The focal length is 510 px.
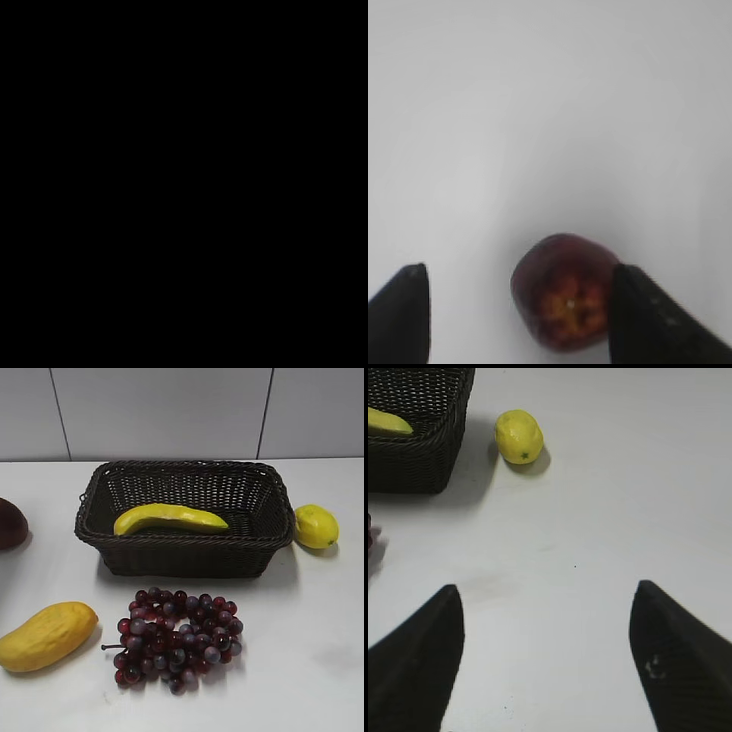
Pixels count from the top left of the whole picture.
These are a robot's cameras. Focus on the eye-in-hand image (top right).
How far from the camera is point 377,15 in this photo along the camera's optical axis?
372 millimetres

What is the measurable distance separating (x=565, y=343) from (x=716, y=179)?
0.535ft

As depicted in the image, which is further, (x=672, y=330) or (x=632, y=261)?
(x=632, y=261)

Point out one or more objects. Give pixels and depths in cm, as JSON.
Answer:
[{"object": "dark red fruit", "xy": [562, 291], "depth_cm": 28.6}]

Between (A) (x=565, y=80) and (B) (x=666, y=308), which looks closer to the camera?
(B) (x=666, y=308)

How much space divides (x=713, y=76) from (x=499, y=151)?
165mm

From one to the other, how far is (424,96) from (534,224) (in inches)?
4.89

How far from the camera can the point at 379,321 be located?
3.46 inches

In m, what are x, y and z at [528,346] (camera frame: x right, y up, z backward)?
(-0.015, -0.115, -0.359)

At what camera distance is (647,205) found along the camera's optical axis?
1.209 feet

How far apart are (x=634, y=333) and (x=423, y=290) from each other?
0.145 feet

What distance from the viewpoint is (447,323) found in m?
0.356

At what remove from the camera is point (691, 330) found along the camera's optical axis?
3.61 inches

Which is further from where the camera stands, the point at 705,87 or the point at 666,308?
the point at 705,87

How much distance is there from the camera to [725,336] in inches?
14.29

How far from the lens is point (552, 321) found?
0.285 meters

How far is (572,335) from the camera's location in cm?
28.8

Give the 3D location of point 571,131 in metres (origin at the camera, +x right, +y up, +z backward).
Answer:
(0.016, 0.037, -0.373)
